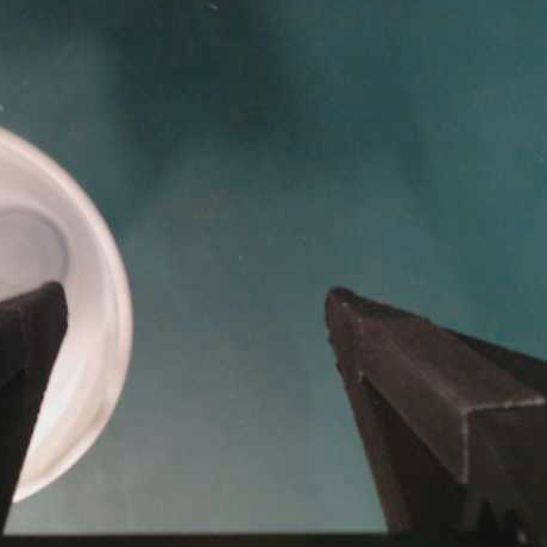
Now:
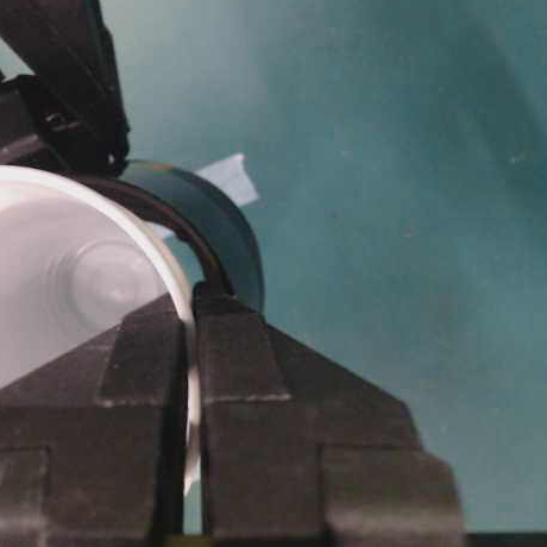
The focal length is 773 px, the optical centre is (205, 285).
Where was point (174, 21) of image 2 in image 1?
out of view
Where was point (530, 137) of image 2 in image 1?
out of view
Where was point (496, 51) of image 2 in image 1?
out of view
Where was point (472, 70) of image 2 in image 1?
out of view
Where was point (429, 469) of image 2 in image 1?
on the gripper
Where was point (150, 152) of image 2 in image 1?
out of view
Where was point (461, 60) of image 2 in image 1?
out of view
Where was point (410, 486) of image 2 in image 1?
on the gripper
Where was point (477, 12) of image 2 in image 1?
out of view
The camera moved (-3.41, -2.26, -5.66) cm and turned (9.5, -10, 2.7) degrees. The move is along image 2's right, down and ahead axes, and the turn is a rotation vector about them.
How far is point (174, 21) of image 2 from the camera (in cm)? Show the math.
Same point in image 1: out of view, so can't triangulate
Depth by eye: about 27.8 cm
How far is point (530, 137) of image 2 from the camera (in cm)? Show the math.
Same point in image 1: out of view, so can't triangulate
Depth by eye: about 26.2 cm
